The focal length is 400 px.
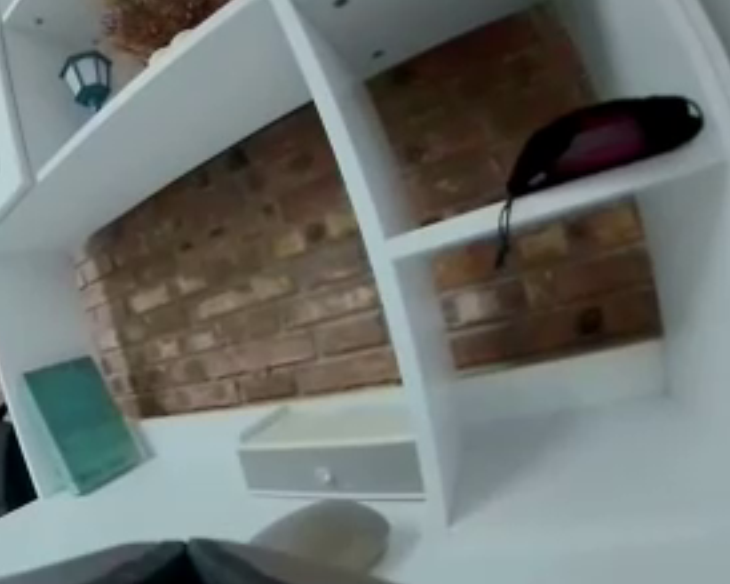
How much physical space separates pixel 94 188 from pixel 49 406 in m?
0.40

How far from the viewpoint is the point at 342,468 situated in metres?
0.43

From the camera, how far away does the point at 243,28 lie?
353 mm

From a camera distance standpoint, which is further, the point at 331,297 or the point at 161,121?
the point at 331,297

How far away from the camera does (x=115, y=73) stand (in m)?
0.50

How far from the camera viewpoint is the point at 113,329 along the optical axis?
794 mm

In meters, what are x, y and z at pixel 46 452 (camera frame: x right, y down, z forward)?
(-0.557, 0.298, 0.534)

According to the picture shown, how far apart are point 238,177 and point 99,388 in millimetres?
497

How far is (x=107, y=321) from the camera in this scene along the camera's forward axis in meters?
0.80

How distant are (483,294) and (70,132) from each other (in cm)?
66.8

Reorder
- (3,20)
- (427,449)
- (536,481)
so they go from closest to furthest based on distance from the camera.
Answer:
(427,449)
(536,481)
(3,20)

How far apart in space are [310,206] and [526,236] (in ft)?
1.05

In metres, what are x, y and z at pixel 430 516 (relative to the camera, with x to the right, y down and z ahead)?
(0.066, 0.185, 0.332)

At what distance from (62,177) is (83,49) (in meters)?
0.32

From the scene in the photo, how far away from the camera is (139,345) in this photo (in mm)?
777

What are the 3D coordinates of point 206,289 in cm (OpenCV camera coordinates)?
(-29.3, -0.8, 72.2)

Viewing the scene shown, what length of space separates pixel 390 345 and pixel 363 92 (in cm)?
36.3

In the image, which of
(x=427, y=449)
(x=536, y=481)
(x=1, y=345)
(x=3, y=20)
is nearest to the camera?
(x=427, y=449)

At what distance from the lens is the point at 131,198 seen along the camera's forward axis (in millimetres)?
625

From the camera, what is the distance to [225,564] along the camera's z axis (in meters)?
0.08

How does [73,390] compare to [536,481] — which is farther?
[73,390]

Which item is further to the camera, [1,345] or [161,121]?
[1,345]

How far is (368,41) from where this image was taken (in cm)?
44.1
